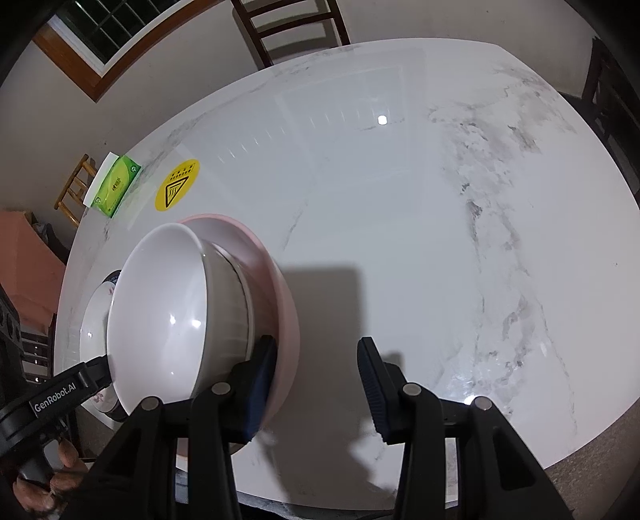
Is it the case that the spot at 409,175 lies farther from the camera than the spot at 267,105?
no
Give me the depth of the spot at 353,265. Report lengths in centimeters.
Estimated at 18.8 centimetres.
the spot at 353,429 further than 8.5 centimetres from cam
yes
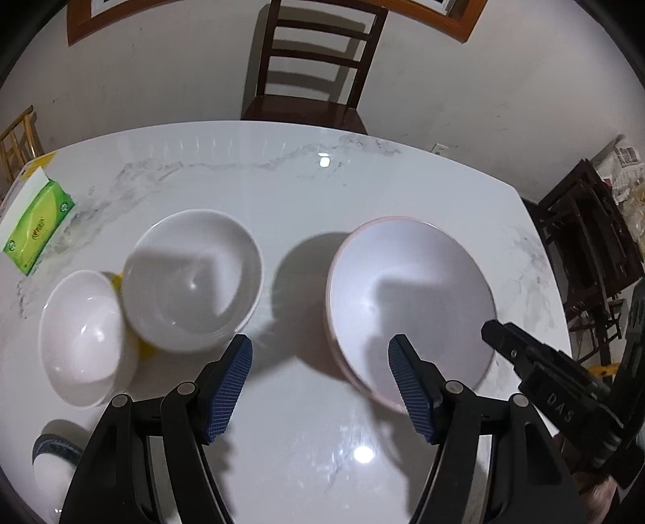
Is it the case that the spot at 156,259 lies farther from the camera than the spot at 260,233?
no
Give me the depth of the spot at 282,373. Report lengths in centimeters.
Estimated at 20.1 centimetres.
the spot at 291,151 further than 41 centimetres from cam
no
